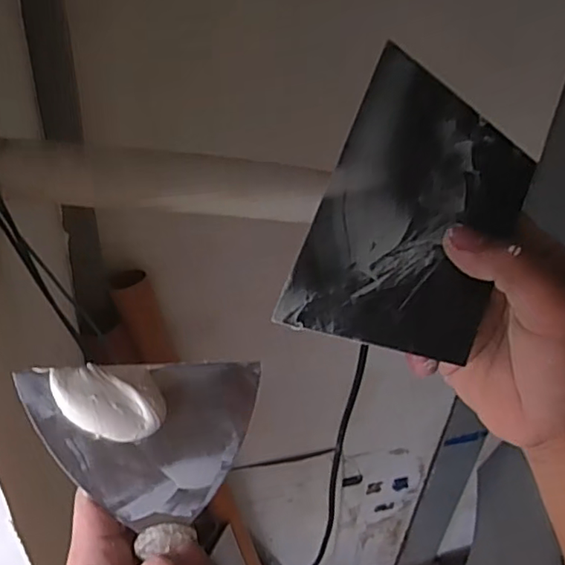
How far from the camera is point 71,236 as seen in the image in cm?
134.8

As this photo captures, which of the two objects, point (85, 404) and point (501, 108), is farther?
point (501, 108)

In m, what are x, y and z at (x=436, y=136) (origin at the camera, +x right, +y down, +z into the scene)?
(0.075, -0.070, 0.299)

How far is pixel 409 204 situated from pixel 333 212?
0.040m

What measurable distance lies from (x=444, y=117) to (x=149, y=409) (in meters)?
0.214

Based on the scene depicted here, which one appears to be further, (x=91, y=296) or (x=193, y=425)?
(x=91, y=296)

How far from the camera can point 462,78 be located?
5.498ft

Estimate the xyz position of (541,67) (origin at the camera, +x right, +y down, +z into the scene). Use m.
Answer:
(0.669, -0.546, 1.618)

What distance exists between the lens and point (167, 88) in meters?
1.329

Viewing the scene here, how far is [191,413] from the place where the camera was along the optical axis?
1.102 feet

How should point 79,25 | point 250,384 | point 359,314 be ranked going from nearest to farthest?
1. point 359,314
2. point 250,384
3. point 79,25

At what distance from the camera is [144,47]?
126.7cm

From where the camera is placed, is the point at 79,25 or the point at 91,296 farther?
the point at 91,296

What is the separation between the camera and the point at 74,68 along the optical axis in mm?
1244

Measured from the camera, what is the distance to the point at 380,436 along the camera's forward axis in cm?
224.3

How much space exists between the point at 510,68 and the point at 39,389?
5.412 ft

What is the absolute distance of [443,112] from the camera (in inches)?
11.94

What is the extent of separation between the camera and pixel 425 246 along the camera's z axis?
0.944 feet

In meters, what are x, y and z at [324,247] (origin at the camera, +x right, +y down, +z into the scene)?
(0.019, -0.015, 0.274)

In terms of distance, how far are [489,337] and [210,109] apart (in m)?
1.180

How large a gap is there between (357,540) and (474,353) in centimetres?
258.3

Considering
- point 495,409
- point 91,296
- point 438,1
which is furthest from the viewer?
point 438,1

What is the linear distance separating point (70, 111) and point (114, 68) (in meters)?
0.129
